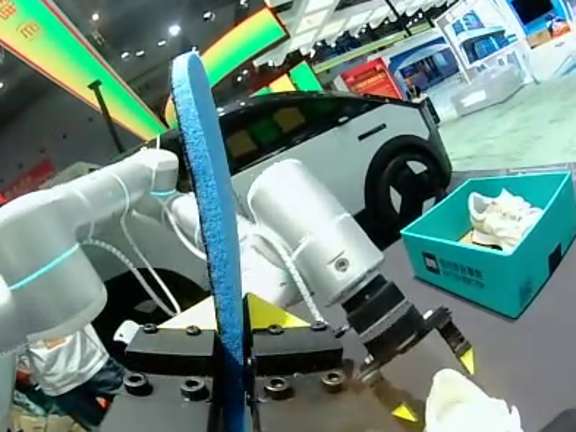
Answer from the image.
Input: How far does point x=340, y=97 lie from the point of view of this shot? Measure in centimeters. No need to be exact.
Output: 275 cm
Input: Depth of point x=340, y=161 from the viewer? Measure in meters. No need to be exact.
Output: 2.76 m
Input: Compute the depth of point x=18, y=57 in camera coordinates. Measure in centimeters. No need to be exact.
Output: 354 cm
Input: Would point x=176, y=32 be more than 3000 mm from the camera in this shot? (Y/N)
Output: Y
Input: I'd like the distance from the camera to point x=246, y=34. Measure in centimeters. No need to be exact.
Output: 609 cm
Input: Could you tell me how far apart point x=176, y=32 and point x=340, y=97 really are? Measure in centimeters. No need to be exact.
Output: 525 cm
